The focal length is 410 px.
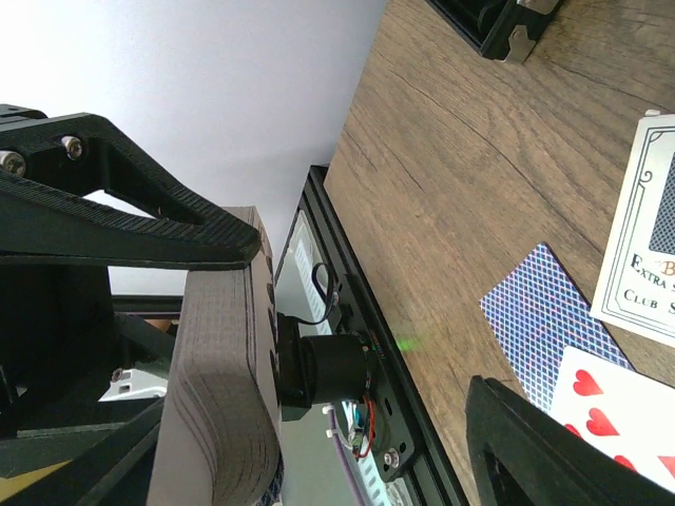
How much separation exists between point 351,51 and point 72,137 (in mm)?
447

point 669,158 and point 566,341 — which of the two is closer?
point 669,158

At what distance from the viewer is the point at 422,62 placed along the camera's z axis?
0.352m

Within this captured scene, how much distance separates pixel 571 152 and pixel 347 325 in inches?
11.01

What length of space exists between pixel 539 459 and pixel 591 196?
186 millimetres

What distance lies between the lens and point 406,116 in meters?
0.371

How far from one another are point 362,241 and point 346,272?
0.045 meters

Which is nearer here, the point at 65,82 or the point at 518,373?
the point at 518,373

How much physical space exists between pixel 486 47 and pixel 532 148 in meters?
0.064

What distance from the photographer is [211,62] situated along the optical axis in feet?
1.528

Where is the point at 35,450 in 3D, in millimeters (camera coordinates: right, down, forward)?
(-92, 61, 125)

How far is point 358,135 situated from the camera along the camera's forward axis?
45.9 centimetres

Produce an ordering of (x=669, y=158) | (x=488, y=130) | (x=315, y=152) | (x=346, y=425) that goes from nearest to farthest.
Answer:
(x=669, y=158) → (x=488, y=130) → (x=346, y=425) → (x=315, y=152)

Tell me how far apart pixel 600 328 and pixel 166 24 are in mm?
473

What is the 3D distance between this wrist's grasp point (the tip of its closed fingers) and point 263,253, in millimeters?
51

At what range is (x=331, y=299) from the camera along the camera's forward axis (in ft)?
1.526

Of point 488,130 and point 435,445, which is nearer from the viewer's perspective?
point 488,130

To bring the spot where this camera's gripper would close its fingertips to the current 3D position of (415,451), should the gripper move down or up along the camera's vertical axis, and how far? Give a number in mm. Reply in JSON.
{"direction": "down", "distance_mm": 121}

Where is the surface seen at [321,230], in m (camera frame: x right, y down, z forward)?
(-0.019, -0.030, 0.542)

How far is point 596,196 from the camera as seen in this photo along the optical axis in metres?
0.206

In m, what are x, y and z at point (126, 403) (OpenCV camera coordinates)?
(-0.070, 0.050, 0.136)

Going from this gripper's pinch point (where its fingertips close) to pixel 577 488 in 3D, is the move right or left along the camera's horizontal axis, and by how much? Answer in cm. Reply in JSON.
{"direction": "right", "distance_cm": 3.1}

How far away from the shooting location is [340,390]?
0.370m

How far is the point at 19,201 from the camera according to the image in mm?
92

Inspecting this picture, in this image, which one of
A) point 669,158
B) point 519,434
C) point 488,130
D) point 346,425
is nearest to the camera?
point 519,434

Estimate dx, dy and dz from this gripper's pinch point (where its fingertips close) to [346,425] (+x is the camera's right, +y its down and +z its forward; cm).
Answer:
(1.0, 14.5, 33.1)

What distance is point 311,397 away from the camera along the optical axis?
360mm
